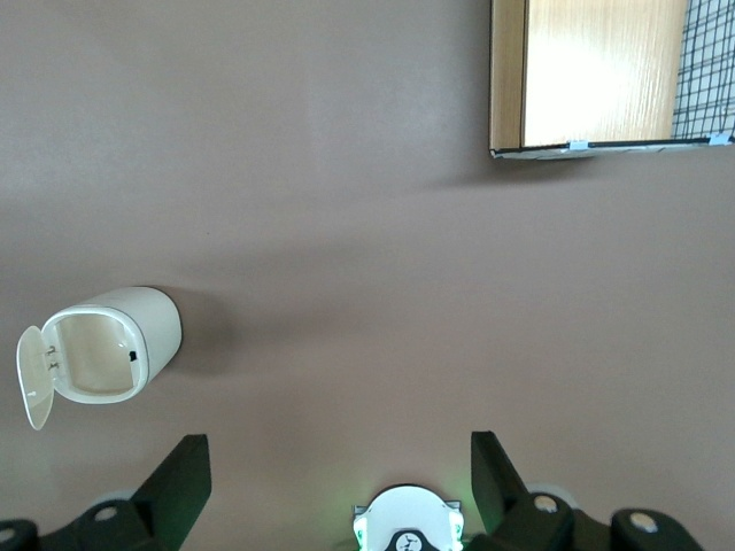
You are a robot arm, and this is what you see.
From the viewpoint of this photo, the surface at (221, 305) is 0.686 metres away.
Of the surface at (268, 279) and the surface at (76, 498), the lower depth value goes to the surface at (268, 279).
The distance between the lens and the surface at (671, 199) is 0.634 metres.
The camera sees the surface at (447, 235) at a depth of 0.653 metres.
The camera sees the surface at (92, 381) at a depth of 0.582 metres.
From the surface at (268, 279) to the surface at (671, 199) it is 0.603 metres.
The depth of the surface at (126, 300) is 0.603 metres.
